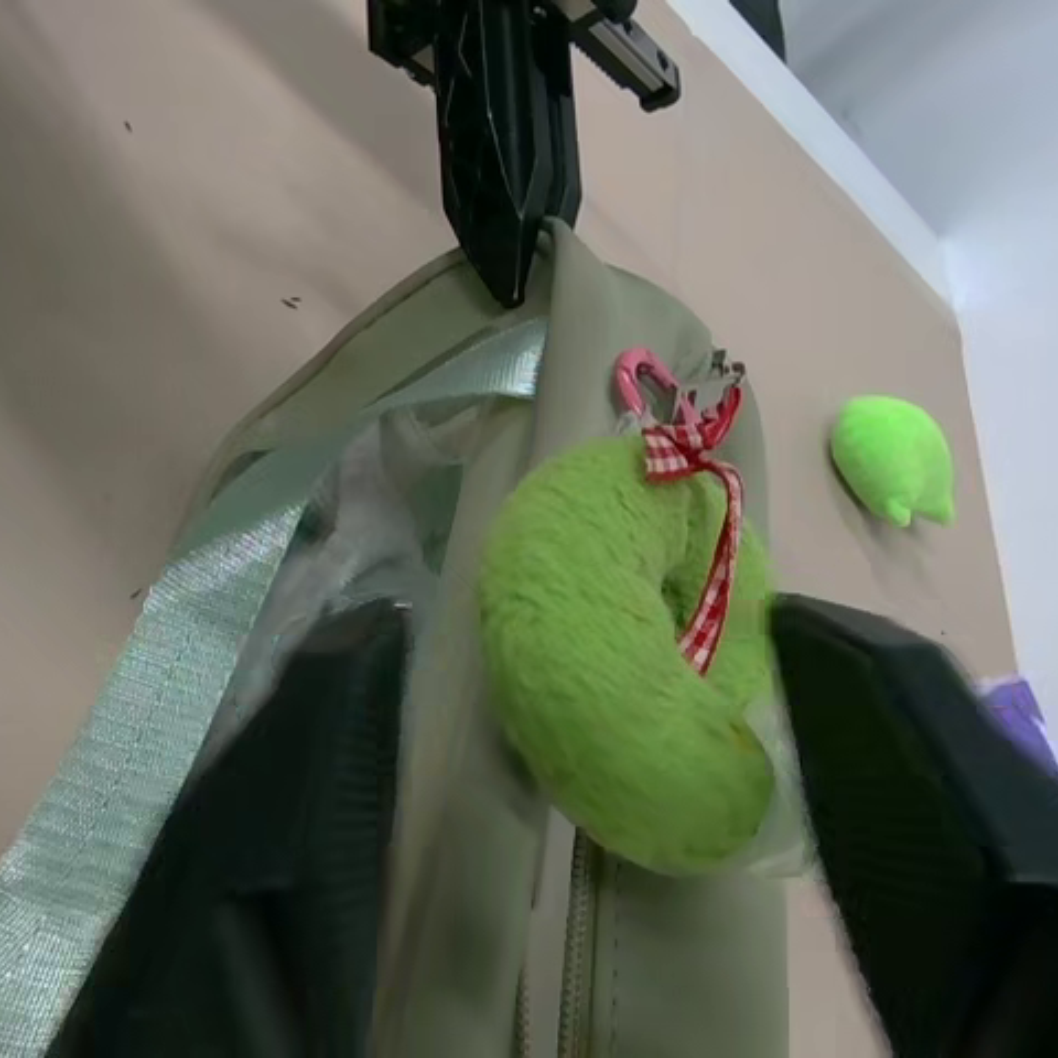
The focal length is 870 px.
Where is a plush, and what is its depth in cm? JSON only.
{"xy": [611, 664], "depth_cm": 10.0}
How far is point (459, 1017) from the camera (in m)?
0.10
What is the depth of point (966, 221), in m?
0.81
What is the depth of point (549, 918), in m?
0.11
